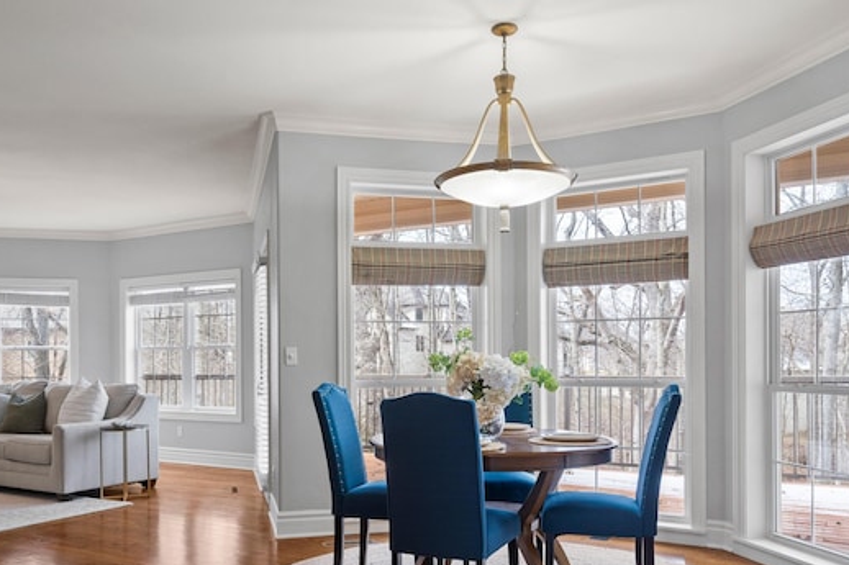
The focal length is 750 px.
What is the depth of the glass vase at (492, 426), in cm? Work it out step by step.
Edges: (505, 408), (482, 443)
True size ≈ 18.7 cm
Size in the image = sqrt((505 - 482)^2 + (443 - 408)^2) = 42 px
Depth = focal length * true size / size in the image = 750 * 18.7 / 42 = 333.9 cm
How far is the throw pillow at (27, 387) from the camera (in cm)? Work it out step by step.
Edges: (9, 389), (48, 386)
True size ≈ 34.3 cm
Size in the image = sqrt((48 - 9)^2 + (389 - 386)^2) = 39 px
Depth = focal length * true size / size in the image = 750 * 34.3 / 39 = 659.6 cm
